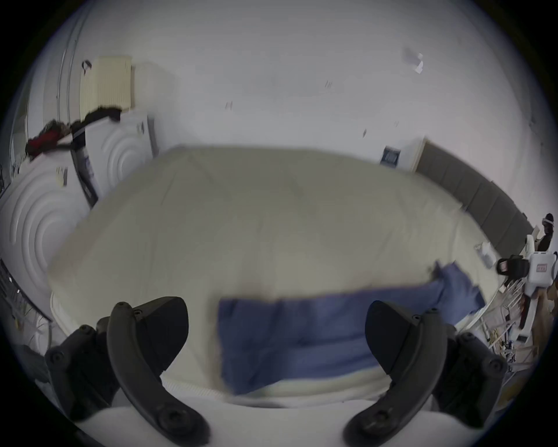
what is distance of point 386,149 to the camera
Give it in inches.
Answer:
Estimated at 41.6in.
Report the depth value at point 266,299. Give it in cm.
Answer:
Approximately 26.9cm.
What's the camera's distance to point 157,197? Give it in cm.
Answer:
Point 157,197 sits about 47.3cm away.
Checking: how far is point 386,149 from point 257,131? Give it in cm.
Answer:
Estimated: 101.3cm.
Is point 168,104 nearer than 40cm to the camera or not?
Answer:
No.
